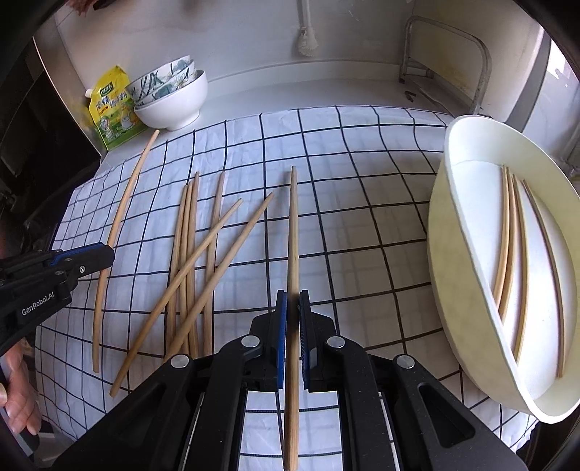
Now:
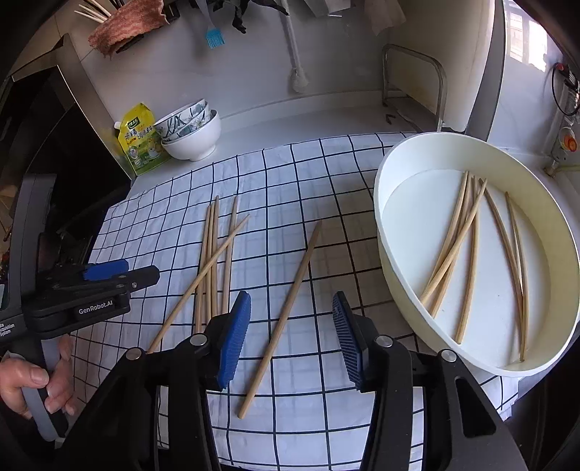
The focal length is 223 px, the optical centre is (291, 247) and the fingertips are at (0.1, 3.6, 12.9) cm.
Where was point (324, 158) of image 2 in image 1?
[341, 130]
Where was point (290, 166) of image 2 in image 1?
[296, 136]
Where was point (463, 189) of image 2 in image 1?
[506, 188]
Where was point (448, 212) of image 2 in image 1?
[498, 216]
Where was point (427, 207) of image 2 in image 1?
[478, 207]
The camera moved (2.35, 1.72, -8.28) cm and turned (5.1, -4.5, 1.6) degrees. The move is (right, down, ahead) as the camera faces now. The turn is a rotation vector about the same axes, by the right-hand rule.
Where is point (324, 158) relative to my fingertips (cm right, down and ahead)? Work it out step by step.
Match in image 1: (341, 130)
Lens distortion: too large to triangulate
Estimated depth ~ 32.2 cm
Right of the camera ~ 5.1 cm
Down from the camera ~ -13.7 cm
From the fingertips = (right, down, depth) - fingertips = (5.1, -13.7, 32.2) - (0.1, 3.6, 12.9) = (5.0, -17.3, 19.3) cm
Between the fingers? no
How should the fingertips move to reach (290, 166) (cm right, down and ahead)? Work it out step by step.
Match in image 1: (296, 136)
Lens distortion: small
Corrected for the turn = (296, 136) rotated by (-5.1, 4.5, -1.6) degrees = (310, 159)
Parallax in x = 310 - 290 = 20 px
Pixels from centre = 310 - 291 = 19 px
Depth = (focal length * move right - pixels from centre * move ahead) / parallax = (223 * 2.35 - 19 * (-8.28)) / 20 = (524.05 - (-157.32)) / 20 = 681.37 / 20 = 34.1 cm
Right of the camera ~ -0.2 cm
Down from the camera ~ -12.9 cm
From the fingertips = (right, down, depth) - fingertips = (-0.2, -12.9, 34.1) - (0.1, 3.6, 12.9) = (-0.3, -16.5, 21.2) cm
Between the fingers? no
